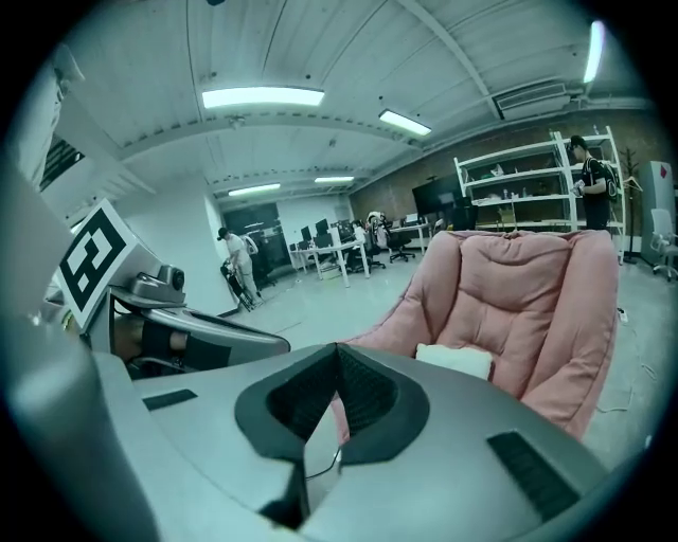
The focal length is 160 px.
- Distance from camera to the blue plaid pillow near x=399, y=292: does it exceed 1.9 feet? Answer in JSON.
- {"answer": null}
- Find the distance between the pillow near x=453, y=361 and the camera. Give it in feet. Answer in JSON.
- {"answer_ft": 1.2}
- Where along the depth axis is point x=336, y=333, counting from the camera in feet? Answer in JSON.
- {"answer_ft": 5.2}
